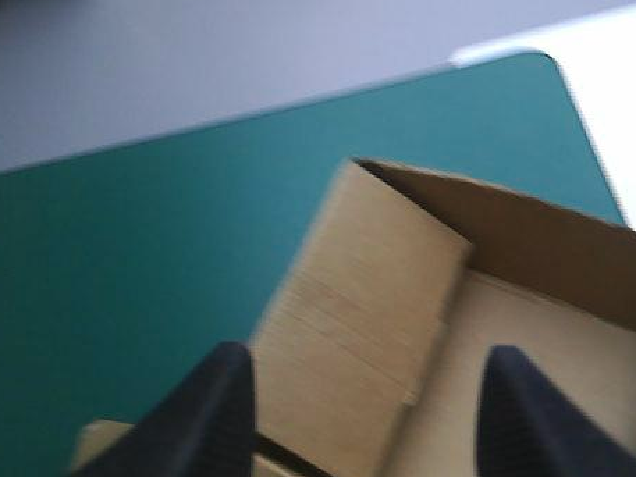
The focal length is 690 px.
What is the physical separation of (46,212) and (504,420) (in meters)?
0.579

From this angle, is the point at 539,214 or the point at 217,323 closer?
the point at 539,214

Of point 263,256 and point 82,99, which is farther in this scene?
point 82,99

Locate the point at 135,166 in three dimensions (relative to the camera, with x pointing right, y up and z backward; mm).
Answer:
(-160, 64, -616)

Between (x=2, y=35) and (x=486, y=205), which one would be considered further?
(x=2, y=35)

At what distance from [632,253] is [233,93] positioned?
58.2 cm

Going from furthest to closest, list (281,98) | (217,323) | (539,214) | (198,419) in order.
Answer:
(281,98), (217,323), (539,214), (198,419)

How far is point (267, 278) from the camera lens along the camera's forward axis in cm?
53.6

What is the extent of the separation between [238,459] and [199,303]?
437 millimetres

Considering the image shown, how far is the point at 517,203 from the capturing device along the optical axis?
1.264 ft

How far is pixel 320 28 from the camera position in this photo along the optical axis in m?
0.860

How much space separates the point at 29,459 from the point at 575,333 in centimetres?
39.4

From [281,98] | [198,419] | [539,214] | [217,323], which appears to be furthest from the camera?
[281,98]

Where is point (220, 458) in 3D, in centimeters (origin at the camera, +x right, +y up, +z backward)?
(-1.4, -3.1, -10.0)

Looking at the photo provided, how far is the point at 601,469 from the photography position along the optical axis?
0.263 ft

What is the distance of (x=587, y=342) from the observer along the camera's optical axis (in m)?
0.453

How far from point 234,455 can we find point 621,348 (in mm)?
401

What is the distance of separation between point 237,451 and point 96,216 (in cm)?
52.5

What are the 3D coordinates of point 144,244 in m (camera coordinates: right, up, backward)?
(-0.143, -0.004, -0.577)

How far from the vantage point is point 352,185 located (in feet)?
1.393

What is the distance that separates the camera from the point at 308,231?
54.5 centimetres

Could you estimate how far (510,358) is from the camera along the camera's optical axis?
4.35 inches

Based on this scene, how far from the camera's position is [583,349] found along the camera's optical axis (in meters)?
0.452
